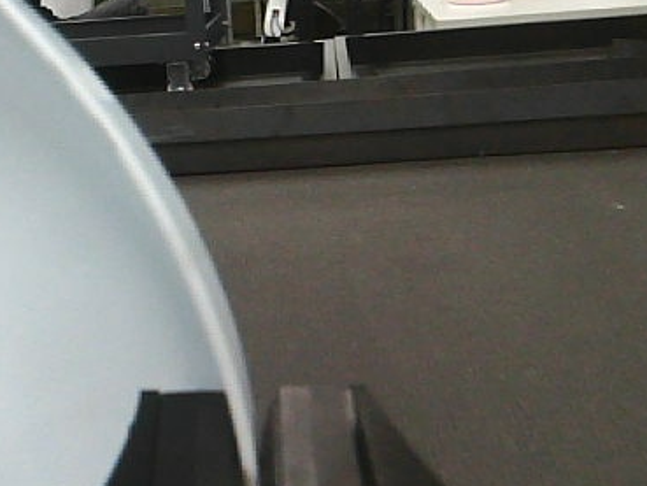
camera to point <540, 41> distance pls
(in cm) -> Judging by eye, point <540, 41> is 172 cm from the camera.
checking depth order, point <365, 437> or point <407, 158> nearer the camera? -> Measured from the camera, the closer of point <365, 437> and point <407, 158> is point <365, 437>.
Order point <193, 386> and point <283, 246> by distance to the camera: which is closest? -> Measured from the camera, the closer of point <193, 386> and point <283, 246> is point <193, 386>.
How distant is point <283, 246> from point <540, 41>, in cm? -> Point <540, 41> and point <283, 246> are 106 cm apart.
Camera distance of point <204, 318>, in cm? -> From where the picture was taken, point <204, 318> is about 11 cm away.
